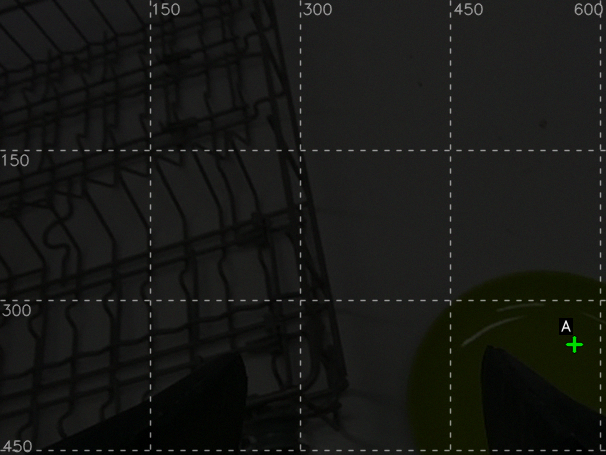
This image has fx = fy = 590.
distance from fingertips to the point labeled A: 22 centimeters
